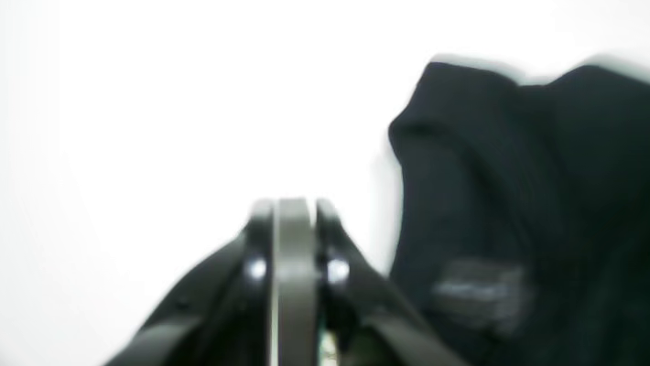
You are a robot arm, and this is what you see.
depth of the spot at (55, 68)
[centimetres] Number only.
36.8
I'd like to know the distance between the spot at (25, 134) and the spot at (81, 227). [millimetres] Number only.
103
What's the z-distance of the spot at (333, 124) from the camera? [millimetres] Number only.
259
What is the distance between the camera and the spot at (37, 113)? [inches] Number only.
14.7
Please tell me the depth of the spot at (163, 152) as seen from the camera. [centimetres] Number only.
30.9
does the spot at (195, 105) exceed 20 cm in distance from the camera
Yes
